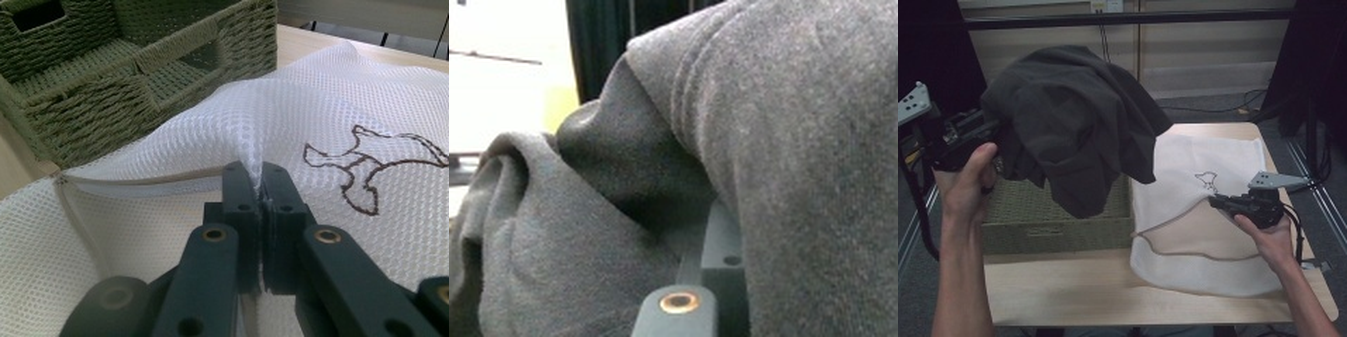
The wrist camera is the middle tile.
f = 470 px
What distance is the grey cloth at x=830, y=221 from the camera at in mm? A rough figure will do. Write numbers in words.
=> Sixty-four millimetres.
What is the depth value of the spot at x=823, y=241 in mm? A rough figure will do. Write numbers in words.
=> Sixty-five millimetres.
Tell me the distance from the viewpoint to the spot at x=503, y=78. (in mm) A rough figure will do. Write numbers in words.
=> One thousand nine hundred eighteen millimetres.
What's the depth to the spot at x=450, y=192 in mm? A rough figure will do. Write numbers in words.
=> One thousand five hundred forty-five millimetres.
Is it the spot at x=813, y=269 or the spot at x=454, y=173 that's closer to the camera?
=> The spot at x=813, y=269.
